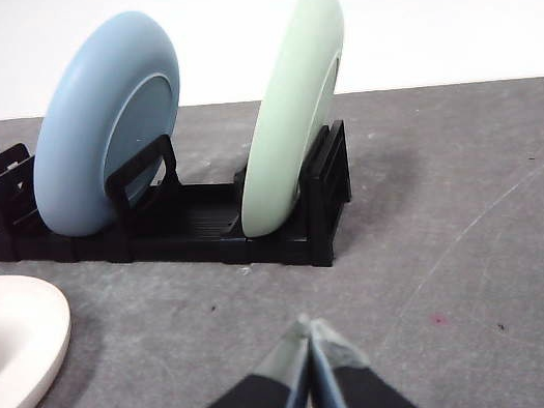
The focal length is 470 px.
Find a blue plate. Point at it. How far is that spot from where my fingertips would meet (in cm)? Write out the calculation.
Where the fingertips would meet: pixel (310, 331), depth ≈ 13.4 cm
Blue plate: pixel (114, 102), depth ≈ 33.7 cm
Ahead = object depth - fingertip depth = 33.7 - 13.4 = 20.3 cm
Right of the fingertips ≈ -14.1 cm
Down from the fingertips ≈ -12.6 cm
Straight-line distance = sqrt(ahead^2 + right^2 + down^2) = sqrt(20.3^2 + (-14.1)^2 + (-12.6)^2) = 27.7 cm
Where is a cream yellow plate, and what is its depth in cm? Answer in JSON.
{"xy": [301, 87], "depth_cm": 27.9}
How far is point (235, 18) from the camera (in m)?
0.73
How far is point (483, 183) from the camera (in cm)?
44.2
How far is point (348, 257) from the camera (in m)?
0.37
